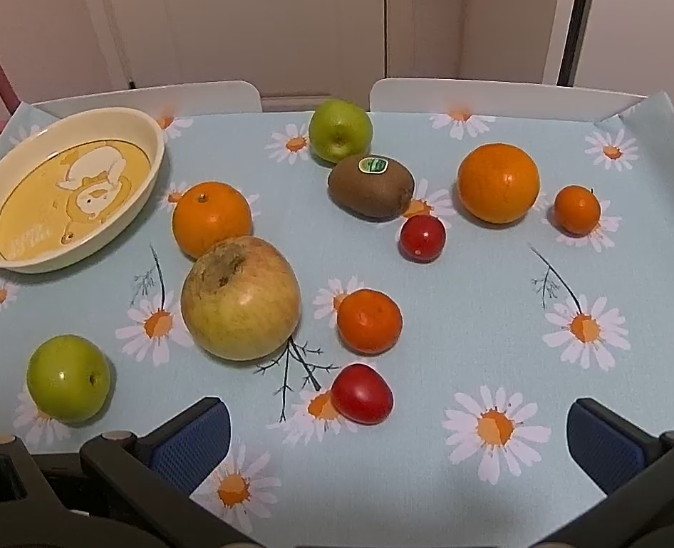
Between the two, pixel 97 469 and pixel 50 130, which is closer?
pixel 97 469

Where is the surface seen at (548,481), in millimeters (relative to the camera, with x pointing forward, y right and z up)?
(263, 116, -116)

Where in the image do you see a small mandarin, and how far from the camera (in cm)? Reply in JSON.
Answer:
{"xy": [576, 208], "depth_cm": 35.6}

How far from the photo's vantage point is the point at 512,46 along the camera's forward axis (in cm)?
65.8

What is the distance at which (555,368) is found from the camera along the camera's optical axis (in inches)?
12.09

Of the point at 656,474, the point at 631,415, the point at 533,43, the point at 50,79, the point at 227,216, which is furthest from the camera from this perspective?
the point at 50,79

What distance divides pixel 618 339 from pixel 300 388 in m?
0.209

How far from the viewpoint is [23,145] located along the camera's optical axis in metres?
0.457

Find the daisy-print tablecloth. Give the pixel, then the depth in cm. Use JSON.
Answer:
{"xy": [531, 267], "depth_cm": 35.9}

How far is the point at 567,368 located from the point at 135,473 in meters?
0.291

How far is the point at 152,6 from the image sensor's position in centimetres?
125.3

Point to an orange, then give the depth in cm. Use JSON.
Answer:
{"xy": [212, 217], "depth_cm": 35.9}

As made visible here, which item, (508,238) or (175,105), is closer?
(508,238)

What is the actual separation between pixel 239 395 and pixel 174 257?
5.14 inches

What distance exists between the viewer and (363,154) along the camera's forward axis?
42.7cm

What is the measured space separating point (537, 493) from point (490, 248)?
0.180 metres

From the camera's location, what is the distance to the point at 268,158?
0.453 meters

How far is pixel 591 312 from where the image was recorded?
0.330 metres

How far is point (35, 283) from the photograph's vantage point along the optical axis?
0.386 m

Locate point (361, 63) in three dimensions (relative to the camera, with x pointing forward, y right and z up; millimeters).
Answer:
(1367, 58, 570)

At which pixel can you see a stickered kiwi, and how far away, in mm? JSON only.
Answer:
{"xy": [371, 187], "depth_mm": 376}
